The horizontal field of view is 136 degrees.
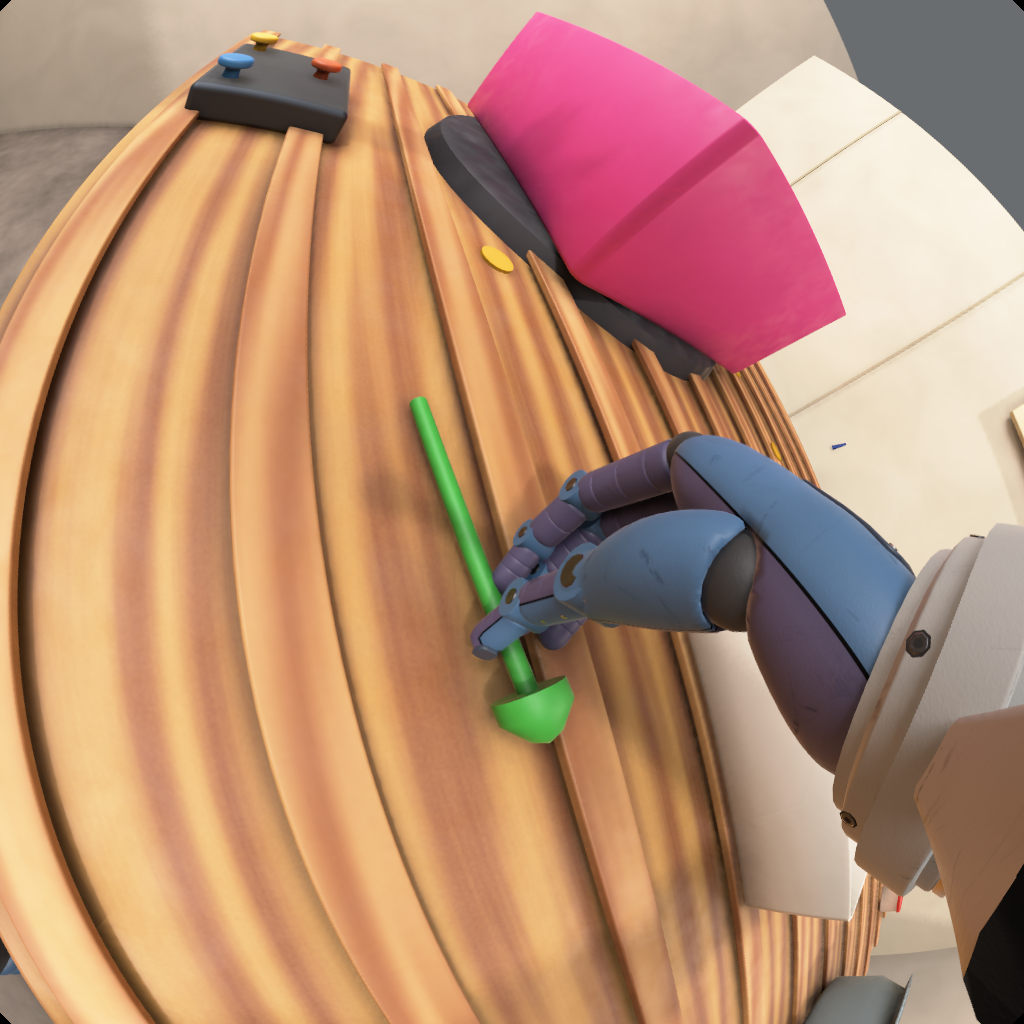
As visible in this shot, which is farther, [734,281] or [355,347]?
[734,281]

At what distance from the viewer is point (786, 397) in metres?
1.282

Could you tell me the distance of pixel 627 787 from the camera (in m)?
0.210

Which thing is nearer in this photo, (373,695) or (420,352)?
(373,695)

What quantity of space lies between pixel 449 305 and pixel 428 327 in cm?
2.2

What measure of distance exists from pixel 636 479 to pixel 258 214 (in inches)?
11.43

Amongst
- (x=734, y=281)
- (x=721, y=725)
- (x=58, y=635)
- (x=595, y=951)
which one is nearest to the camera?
(x=58, y=635)

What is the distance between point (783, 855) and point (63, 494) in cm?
44.7

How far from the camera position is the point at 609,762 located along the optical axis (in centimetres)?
19.5

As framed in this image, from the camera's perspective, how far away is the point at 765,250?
33.2 cm

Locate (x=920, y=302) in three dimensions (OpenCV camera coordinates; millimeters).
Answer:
(1342, -688, 838)

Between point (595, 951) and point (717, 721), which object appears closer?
point (595, 951)

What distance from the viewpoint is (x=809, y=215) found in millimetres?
1082

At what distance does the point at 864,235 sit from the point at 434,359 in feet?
5.629

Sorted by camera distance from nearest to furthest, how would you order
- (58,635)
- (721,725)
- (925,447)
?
(58,635), (721,725), (925,447)

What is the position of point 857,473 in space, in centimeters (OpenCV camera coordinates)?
(113.6, -12.7, 109.9)

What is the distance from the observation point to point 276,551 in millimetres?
143

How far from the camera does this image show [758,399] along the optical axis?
777 mm

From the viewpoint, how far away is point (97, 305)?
12.4 centimetres

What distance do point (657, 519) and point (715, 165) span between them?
328mm

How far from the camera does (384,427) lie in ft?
0.686

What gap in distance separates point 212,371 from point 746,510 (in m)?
0.214

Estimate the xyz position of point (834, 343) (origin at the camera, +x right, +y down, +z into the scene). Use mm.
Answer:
(1110, -580, 1116)
